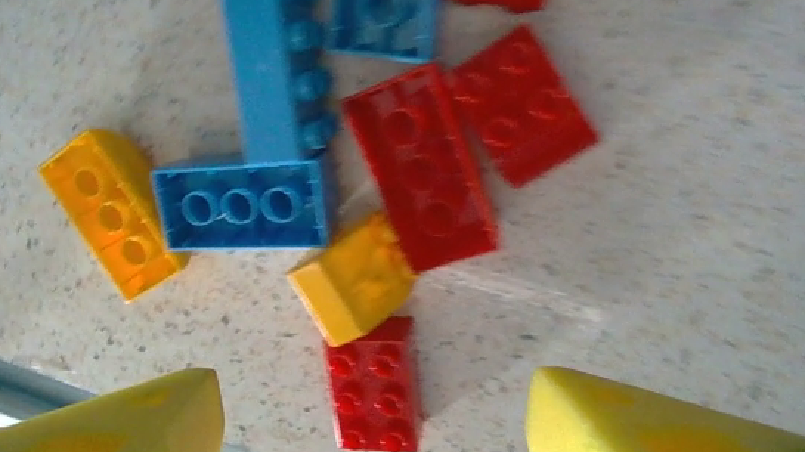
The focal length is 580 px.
Is the small red lego @ (370, 383) still farther away than 4.9 inches along the line the tool tip is pointing?
A: No B: Yes
Answer: A
